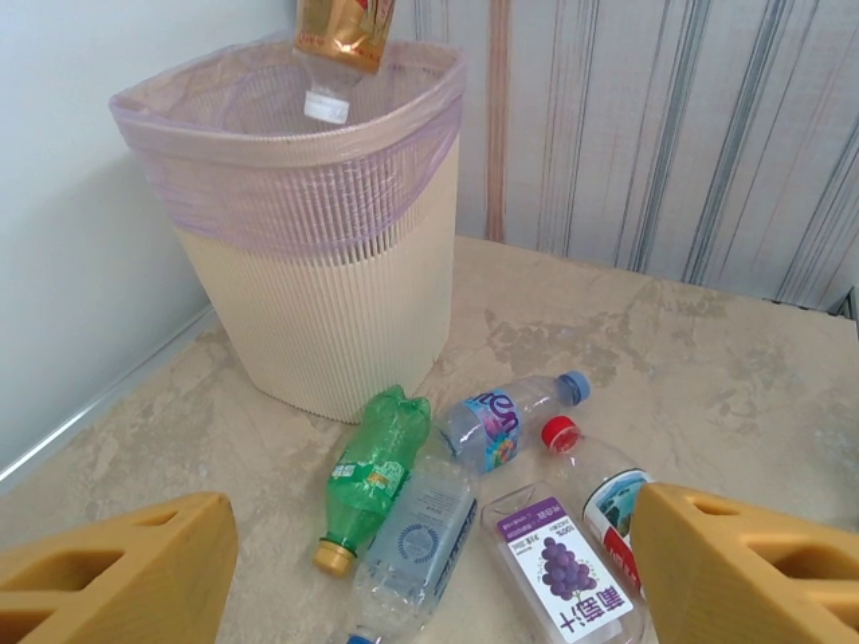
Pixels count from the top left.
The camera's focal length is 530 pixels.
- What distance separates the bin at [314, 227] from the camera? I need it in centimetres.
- approximately 36.4 centimetres
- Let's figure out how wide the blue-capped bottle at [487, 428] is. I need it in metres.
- approximately 0.059 metres
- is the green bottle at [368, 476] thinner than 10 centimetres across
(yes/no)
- yes
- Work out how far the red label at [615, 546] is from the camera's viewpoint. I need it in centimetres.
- approximately 37.1 centimetres
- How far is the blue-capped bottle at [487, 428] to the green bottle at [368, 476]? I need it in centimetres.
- approximately 10.5 centimetres
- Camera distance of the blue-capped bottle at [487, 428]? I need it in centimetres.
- approximately 43.6 centimetres
